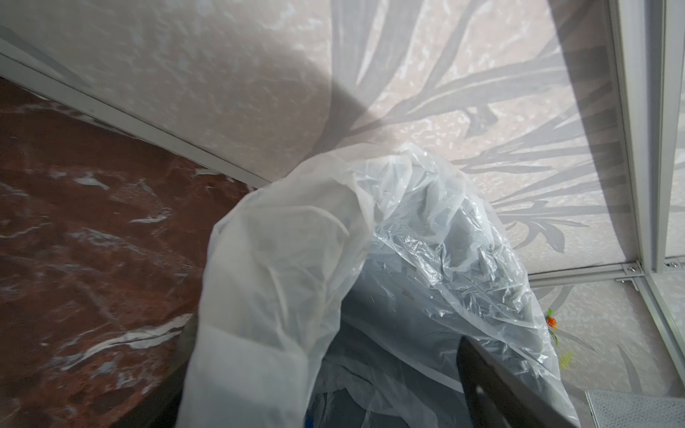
From the lens, pixel [516, 203] is about 427 millimeters away.
From the lens, pixel [448, 102] is about 263 millimeters away.
From the lens, pixel [126, 36] is about 217 millimeters away.
